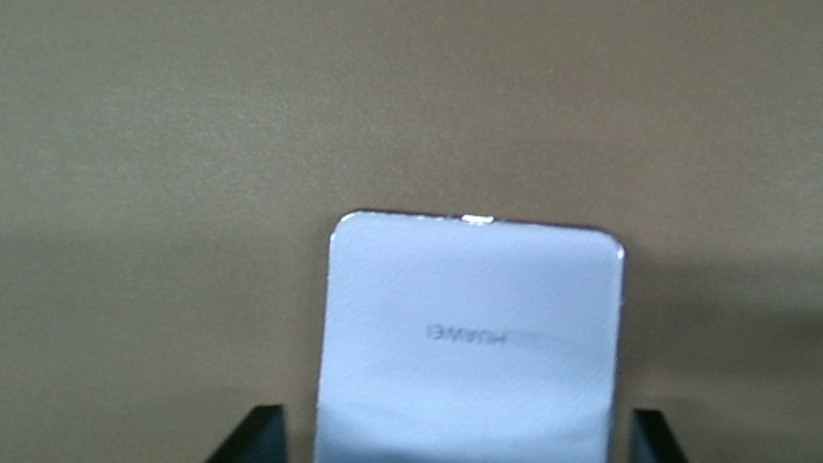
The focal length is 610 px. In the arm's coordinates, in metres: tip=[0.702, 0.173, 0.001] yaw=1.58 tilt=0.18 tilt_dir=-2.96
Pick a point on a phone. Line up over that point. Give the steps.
Phone: at (465, 392)
Where the gripper would land: (464, 427)
Offset right in the image ~ 0.002 m
Offset up in the image ~ 0.012 m
Image right, in the arm's axes = (cos(yaw), sin(yaw)) = (cos(1.58), sin(1.58)) = (-0.009, 1.000)
Image up, in the arm's axes = (-sin(yaw), cos(yaw)) = (-1.000, -0.009)
Move = offset right * image right + offset up * image up = 0.002 * (-0.009, 1.000) + 0.012 * (-1.000, -0.009) = (-0.012, 0.002) m
Goal = tip + move = (0.702, 0.173) + (-0.012, 0.002) = (0.690, 0.175) m
Length of the move = sqrt((-0.012)**2 + 0.002**2) = 0.012 m
Lined up already (within 0.02 m)? 0.012 < 0.02, so yes
